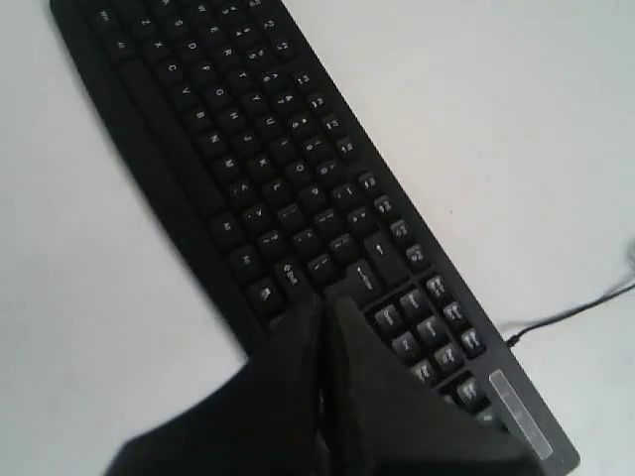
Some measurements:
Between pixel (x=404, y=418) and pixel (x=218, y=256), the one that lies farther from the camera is pixel (x=218, y=256).
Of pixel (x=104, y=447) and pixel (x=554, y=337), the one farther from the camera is pixel (x=554, y=337).
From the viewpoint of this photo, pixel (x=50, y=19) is 33.5 centimetres away.
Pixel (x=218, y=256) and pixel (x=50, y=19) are 20.5 centimetres apart.
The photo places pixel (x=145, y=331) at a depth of 28.7 centimetres.
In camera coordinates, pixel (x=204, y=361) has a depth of 28.8 centimetres.
